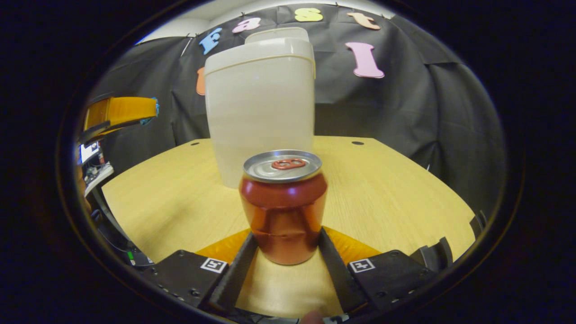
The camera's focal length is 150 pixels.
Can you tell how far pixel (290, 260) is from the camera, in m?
I'd say 0.107 meters.
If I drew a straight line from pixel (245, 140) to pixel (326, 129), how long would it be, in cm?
~56.5 centimeters
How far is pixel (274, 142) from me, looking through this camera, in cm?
21.9 centimeters or so.
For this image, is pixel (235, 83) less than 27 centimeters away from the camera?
Yes
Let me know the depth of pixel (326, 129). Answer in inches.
27.3 inches.
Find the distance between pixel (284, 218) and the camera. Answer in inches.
Around 3.3 inches.
